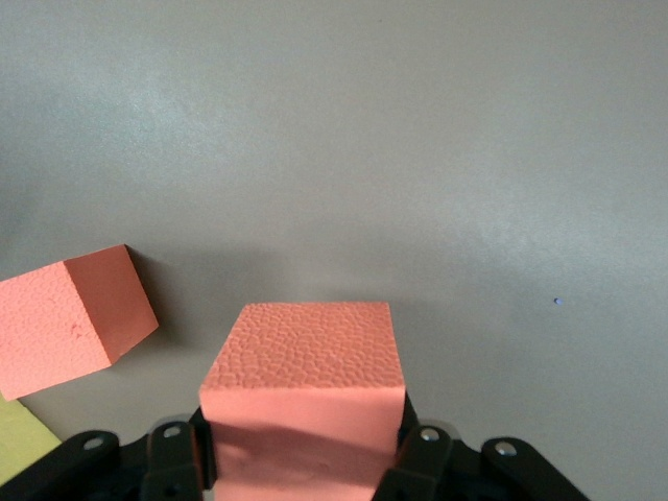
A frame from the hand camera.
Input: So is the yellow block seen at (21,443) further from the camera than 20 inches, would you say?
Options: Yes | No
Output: No
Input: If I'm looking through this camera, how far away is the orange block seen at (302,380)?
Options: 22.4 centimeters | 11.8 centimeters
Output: 11.8 centimeters
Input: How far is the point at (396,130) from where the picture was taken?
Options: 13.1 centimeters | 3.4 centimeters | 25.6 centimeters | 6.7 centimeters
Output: 25.6 centimeters
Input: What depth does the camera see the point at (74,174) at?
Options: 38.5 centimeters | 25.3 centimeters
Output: 25.3 centimeters
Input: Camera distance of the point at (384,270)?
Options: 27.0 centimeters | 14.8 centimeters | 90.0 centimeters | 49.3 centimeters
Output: 27.0 centimeters
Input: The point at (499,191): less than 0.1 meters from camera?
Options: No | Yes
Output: No
